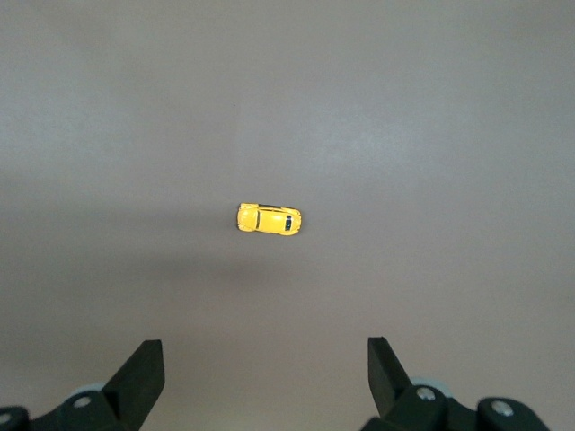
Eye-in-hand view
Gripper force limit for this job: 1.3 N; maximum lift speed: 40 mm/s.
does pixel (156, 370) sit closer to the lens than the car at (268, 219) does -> yes
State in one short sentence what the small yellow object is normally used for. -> It is a toy car, normally used for play.
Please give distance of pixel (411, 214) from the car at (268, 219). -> 24.4 centimetres
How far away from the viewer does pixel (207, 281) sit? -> 61.6 centimetres
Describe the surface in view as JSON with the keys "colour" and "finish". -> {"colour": "grey", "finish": "smooth, slightly shiny"}
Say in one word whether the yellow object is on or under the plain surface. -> On
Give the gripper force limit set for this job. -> 1.3 N
